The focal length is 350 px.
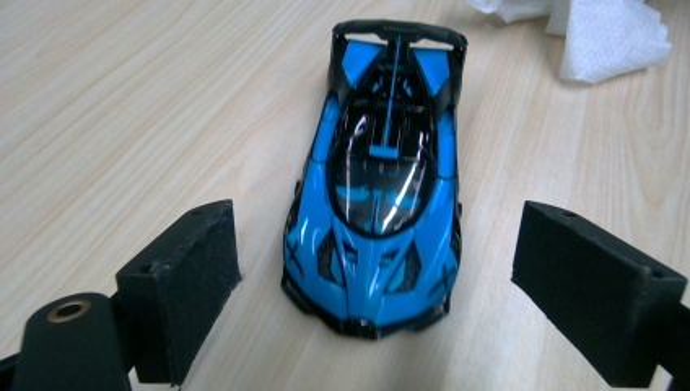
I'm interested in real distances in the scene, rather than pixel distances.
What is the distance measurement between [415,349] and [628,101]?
0.19 metres

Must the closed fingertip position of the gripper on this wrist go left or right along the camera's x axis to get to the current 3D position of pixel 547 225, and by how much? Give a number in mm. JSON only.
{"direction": "right", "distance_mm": 40}

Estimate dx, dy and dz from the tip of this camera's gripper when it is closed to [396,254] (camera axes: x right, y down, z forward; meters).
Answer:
(0.009, 0.014, 0.017)

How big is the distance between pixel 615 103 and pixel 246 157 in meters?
0.21

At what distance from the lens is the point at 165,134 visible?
7.41 inches

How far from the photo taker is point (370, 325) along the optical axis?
0.412ft

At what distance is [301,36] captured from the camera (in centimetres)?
22.9

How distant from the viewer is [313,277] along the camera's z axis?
13.1 cm

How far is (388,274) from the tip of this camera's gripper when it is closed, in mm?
27

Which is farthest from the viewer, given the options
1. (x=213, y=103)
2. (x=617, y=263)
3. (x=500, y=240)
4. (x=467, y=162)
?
(x=213, y=103)

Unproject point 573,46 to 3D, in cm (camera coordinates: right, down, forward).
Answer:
(12.9, -8.4, 19.7)

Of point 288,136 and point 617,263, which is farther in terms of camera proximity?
point 288,136

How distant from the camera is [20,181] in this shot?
0.17 meters

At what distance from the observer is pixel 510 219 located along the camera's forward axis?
162 mm

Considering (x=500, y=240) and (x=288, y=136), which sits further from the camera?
(x=288, y=136)

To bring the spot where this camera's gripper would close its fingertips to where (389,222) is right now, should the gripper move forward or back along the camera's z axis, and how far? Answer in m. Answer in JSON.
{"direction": "forward", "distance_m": 0.022}

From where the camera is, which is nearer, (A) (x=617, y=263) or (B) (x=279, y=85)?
(A) (x=617, y=263)

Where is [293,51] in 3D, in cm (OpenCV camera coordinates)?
(-3.2, -9.1, 22.2)

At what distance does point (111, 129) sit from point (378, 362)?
18.0cm

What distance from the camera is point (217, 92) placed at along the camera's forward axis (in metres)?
0.20

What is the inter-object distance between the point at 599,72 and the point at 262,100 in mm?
192

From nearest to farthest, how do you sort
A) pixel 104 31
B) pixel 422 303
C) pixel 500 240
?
pixel 422 303 < pixel 500 240 < pixel 104 31

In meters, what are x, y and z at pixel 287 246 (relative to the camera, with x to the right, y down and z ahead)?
(-0.022, 0.020, 0.136)

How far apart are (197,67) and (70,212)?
4.20 inches

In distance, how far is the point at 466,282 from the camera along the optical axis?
0.15 m

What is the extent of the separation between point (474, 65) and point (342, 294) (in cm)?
16.4

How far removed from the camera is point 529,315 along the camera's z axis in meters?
0.14
